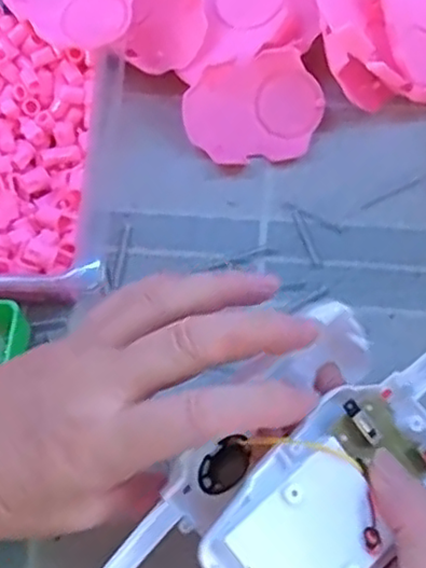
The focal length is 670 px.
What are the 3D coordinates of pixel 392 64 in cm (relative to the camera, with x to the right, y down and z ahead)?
(11.0, -13.5, 41.5)

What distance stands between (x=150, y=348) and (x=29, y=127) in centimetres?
22.5

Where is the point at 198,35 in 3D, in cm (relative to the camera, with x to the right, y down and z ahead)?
(-0.9, -15.8, 43.1)

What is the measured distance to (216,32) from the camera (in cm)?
43.1

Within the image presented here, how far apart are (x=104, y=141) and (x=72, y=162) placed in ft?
0.119

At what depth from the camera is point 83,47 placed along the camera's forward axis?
0.412 metres

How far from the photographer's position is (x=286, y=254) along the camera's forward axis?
0.409 metres

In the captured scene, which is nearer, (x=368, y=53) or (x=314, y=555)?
(x=314, y=555)

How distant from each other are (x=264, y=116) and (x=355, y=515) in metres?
0.265

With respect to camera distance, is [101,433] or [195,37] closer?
[101,433]

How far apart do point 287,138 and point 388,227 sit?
8.6 centimetres

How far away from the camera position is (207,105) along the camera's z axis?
1.397 ft

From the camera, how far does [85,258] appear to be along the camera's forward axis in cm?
41.0

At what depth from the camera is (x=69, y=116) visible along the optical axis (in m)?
0.420

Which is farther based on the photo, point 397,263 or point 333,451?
point 397,263

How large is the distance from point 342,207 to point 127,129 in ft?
0.489

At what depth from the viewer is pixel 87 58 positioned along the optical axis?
41.3 centimetres

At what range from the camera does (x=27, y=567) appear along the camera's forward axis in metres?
0.341

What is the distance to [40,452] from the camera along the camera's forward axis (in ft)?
0.796

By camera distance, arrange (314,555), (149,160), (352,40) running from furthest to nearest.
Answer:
1. (149,160)
2. (352,40)
3. (314,555)

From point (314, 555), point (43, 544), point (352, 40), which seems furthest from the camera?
point (352, 40)

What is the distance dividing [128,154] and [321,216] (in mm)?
132

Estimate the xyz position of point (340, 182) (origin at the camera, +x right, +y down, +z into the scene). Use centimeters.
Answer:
(8.0, -6.4, 42.5)
